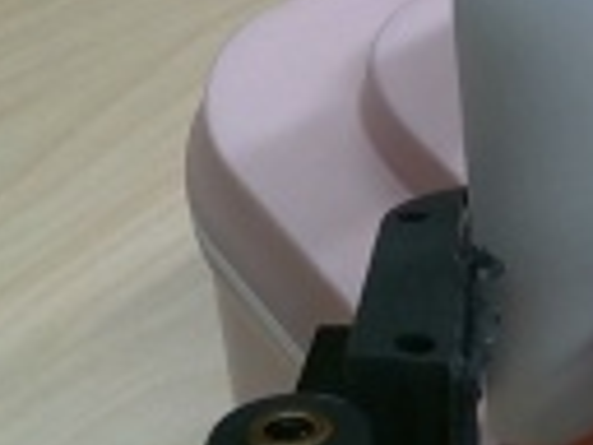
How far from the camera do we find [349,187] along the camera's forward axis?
0.163 meters

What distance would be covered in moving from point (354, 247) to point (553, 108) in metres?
0.077

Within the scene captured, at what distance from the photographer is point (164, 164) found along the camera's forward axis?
1.066ft

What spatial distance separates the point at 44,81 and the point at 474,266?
0.908 ft

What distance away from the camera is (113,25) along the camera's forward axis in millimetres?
360

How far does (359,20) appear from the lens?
0.182 m

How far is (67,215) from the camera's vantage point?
0.314m

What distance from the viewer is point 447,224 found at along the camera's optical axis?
9.5cm

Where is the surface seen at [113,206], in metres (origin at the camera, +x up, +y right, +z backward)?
(0.005, -0.052, -0.316)

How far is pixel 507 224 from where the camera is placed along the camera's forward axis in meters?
0.088

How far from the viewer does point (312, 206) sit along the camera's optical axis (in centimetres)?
16.1

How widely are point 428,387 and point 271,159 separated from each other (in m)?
0.097

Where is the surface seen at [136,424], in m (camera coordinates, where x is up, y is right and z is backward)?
(-0.053, -0.040, -0.276)

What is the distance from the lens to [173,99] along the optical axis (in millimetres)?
341

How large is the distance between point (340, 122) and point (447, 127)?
2.0 centimetres

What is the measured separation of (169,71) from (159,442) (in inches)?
5.16

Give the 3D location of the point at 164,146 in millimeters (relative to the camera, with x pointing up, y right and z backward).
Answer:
(24, -39, -330)
